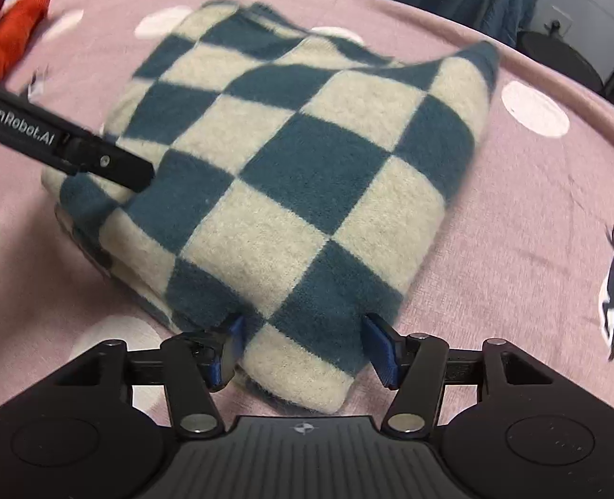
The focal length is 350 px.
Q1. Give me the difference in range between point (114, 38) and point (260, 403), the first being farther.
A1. 0.148 m

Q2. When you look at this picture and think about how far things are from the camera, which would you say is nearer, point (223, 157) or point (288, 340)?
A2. Point (288, 340)

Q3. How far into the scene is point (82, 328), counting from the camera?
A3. 0.177 m

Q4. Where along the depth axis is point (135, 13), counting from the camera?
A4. 0.317 m

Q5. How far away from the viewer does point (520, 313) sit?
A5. 0.164 m

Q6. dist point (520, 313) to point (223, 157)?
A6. 0.173 m

